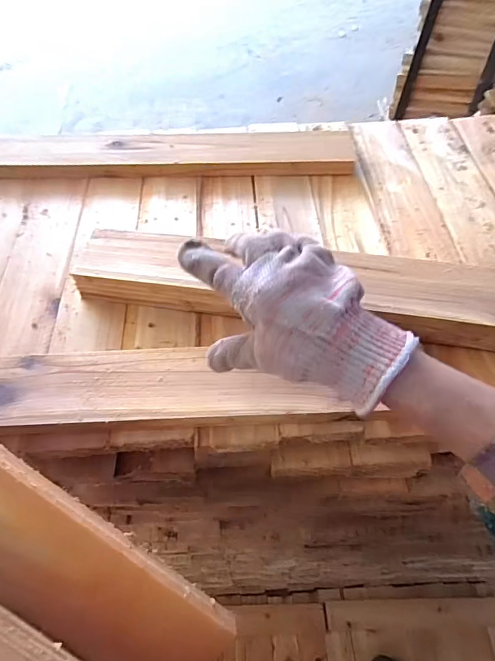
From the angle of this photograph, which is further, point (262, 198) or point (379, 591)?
point (379, 591)

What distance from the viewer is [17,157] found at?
55.6cm

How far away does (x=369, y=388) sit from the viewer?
0.846 ft

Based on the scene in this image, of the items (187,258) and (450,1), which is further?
(450,1)

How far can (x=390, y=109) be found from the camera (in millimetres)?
2497

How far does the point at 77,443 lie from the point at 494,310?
14.94 inches

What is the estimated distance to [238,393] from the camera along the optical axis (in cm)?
34.2

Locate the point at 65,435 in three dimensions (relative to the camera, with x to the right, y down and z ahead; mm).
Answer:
(-154, 90, 333)

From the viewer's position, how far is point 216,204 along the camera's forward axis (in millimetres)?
533

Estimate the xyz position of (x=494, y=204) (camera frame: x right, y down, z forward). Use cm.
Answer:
(29.3, -14.6, 52.9)

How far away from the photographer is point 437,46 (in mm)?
2207

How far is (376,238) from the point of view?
497 millimetres

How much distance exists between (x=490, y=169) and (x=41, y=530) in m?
0.640

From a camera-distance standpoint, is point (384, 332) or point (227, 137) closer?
point (384, 332)

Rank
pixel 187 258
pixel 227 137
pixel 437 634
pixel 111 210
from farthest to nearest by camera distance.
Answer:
pixel 437 634
pixel 227 137
pixel 111 210
pixel 187 258

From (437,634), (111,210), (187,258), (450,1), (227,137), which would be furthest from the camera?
(450,1)

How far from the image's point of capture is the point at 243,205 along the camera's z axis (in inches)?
21.04

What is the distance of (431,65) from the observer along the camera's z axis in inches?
89.14

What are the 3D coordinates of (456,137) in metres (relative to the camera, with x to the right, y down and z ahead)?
(0.286, -0.261, 0.621)

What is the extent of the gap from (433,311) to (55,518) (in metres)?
0.340

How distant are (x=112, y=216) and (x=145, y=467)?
12.39 inches

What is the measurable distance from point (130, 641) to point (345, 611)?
109.6 centimetres

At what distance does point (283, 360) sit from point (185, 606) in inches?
6.63
